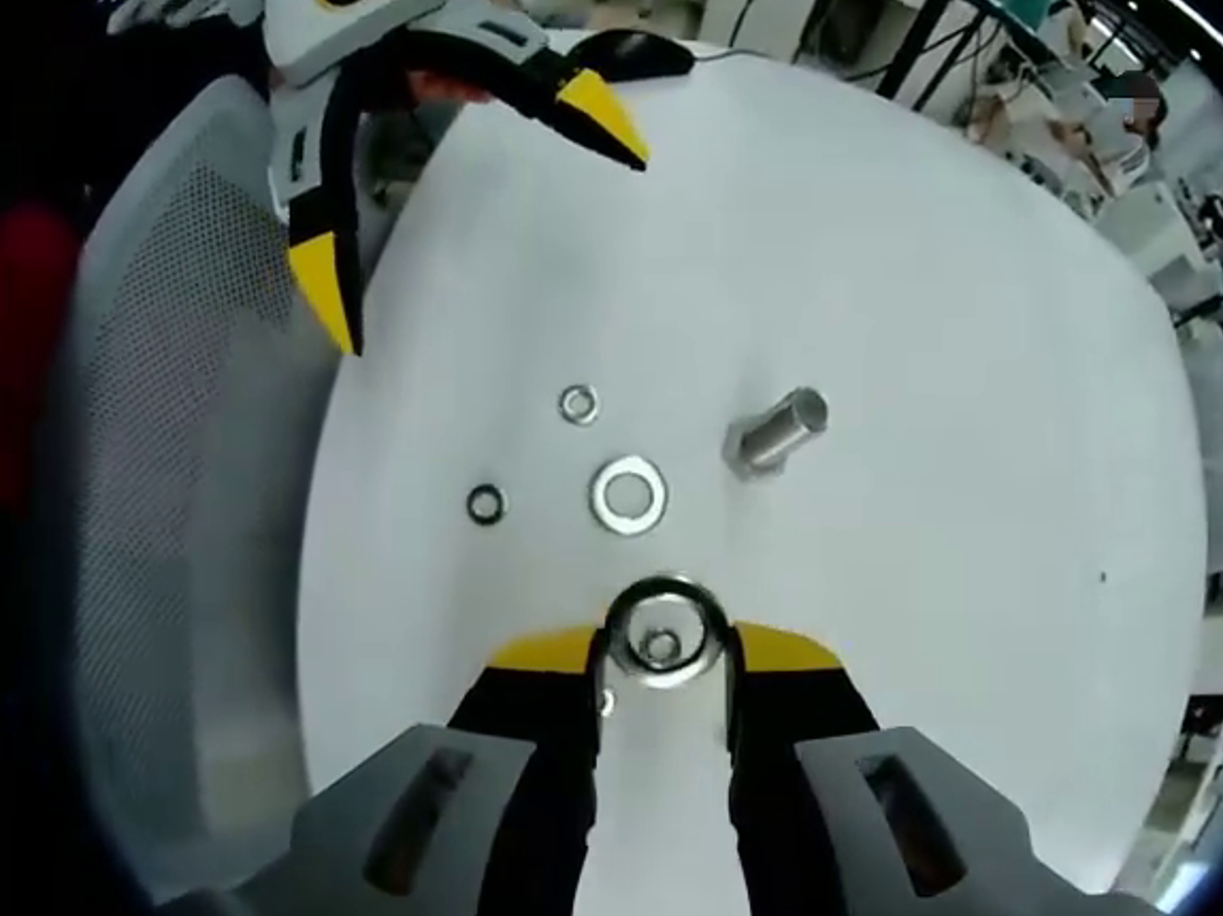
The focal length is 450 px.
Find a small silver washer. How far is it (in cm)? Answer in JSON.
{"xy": [638, 467], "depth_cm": 21.5}
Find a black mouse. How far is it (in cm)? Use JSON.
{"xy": [623, 56], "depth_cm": 27.4}
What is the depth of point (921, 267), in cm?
27.5
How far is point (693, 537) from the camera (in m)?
0.210
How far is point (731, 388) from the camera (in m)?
0.231
